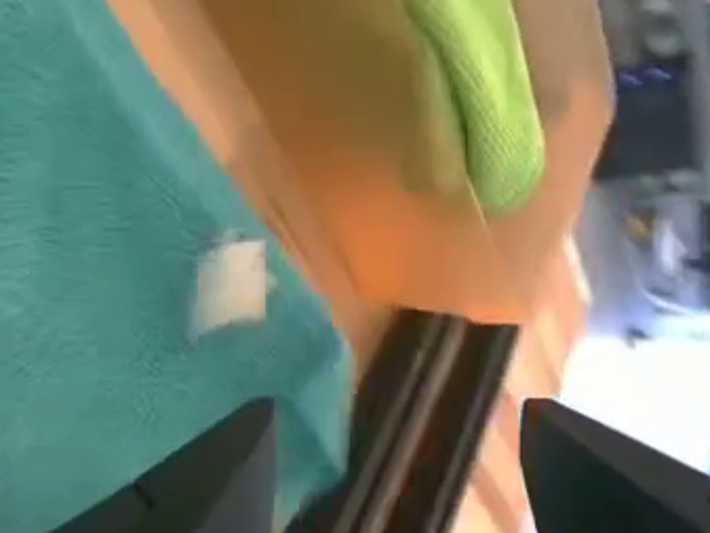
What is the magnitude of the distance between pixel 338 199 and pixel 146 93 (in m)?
0.08

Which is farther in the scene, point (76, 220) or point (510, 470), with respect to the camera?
point (510, 470)

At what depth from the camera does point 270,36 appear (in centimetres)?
21.5

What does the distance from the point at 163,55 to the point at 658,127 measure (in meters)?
3.29

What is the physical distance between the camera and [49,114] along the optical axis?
16.8cm

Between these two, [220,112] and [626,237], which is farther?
[626,237]

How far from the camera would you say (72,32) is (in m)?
0.18

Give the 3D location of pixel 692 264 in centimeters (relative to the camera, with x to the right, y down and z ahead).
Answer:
(199.1, -0.9, 407.1)

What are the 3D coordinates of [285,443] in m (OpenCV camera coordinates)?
(-0.024, 0.060, 0.226)

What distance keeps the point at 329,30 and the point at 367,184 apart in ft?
0.18

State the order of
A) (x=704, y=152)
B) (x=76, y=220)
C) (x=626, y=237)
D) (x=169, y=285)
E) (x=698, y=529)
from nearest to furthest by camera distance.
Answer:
1. (x=698, y=529)
2. (x=76, y=220)
3. (x=169, y=285)
4. (x=704, y=152)
5. (x=626, y=237)

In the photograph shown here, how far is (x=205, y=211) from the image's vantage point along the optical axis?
0.684 ft

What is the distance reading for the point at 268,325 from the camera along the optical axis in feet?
0.74

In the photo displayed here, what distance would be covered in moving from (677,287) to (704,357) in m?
0.66

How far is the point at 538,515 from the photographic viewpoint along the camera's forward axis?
9.6 cm

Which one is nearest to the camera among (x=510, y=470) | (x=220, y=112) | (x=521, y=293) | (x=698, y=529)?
(x=698, y=529)

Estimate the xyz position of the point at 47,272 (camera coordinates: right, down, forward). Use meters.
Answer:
(-0.075, 0.002, 0.164)

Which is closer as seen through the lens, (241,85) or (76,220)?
(76,220)

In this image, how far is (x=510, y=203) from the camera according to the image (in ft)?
0.76

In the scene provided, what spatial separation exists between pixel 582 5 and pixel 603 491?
325 millimetres

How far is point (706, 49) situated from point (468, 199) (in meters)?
3.35

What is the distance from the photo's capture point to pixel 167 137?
19.9cm

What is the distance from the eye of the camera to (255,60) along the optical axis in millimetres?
224
